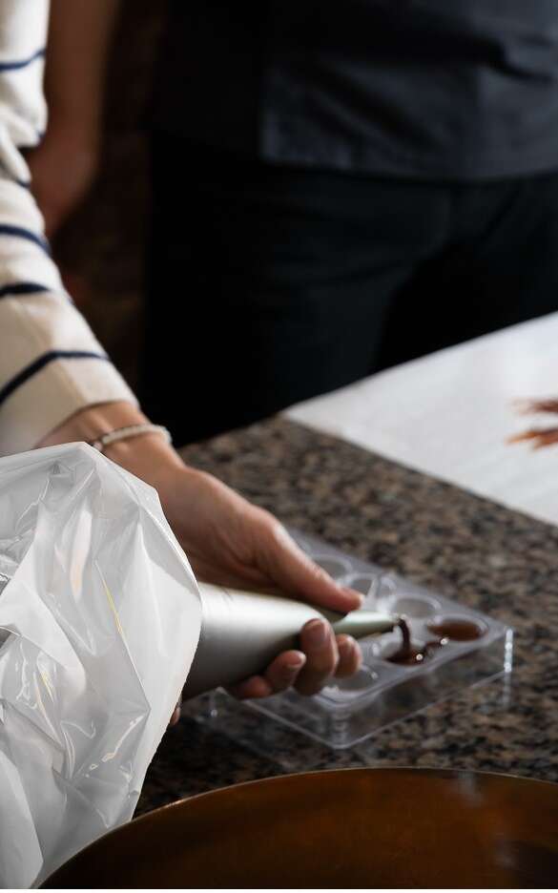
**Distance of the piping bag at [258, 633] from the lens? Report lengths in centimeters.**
Close to 87.9cm.

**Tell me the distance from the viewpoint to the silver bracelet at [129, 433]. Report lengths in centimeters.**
It's about 102.4cm away.

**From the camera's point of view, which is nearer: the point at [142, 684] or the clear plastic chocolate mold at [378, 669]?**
Should be the point at [142, 684].

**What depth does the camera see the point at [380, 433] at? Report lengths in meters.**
About 1.227m.

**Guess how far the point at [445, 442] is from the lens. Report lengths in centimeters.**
121.9cm or so.

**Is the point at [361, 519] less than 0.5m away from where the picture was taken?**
no

